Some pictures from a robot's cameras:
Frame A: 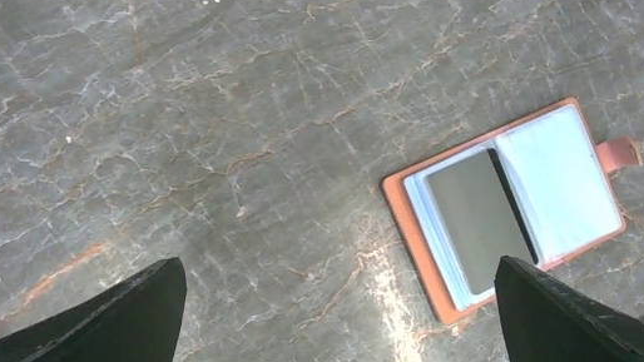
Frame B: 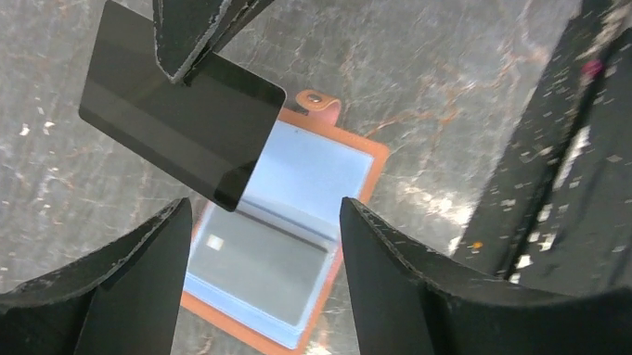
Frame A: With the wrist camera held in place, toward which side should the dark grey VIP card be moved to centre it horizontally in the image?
left
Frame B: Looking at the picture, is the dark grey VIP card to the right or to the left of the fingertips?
left
